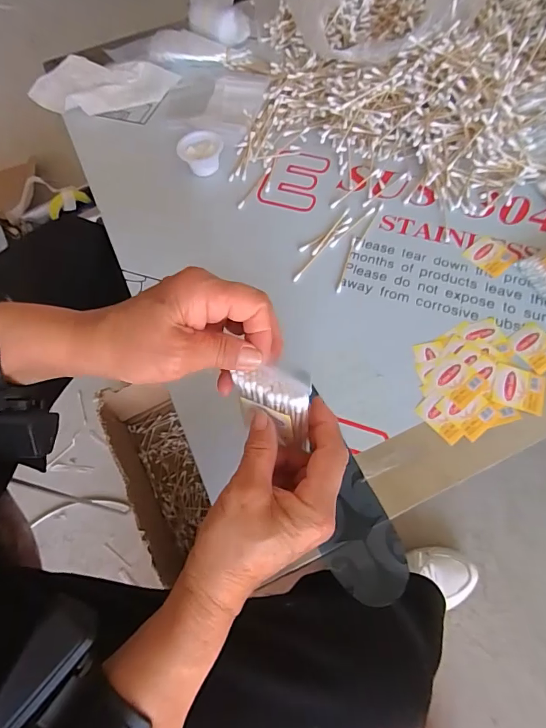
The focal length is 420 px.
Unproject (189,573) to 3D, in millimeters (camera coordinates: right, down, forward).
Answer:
(-48, 121, 242)

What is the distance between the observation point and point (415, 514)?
751mm

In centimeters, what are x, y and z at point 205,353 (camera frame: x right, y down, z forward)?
(-4.0, -0.6, 25.1)

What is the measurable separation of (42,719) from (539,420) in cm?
39.8

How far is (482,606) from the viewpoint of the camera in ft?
2.284

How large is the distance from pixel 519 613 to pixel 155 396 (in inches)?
28.23

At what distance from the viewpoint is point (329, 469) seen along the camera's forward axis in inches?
10.00

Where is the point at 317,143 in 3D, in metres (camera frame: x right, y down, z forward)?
(0.054, -0.272, 0.519)

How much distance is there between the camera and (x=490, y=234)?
0.452 m

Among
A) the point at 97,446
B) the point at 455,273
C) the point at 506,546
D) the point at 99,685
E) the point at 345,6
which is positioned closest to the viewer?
the point at 99,685

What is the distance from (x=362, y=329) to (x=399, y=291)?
6.1 cm

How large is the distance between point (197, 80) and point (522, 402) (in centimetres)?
57.5

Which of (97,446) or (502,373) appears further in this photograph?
(97,446)

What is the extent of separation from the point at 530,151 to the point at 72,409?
0.875 meters

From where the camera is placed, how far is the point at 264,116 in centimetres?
53.9

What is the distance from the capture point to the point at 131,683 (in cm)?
21.8

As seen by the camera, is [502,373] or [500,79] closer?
[502,373]

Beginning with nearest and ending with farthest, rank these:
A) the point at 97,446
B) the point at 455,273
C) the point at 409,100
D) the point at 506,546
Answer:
the point at 455,273 < the point at 409,100 < the point at 506,546 < the point at 97,446

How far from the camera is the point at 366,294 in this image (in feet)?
1.421

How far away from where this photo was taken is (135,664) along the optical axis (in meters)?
0.223

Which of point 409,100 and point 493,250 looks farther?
point 409,100

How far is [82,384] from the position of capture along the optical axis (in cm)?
88.5

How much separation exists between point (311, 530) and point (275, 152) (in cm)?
45.1
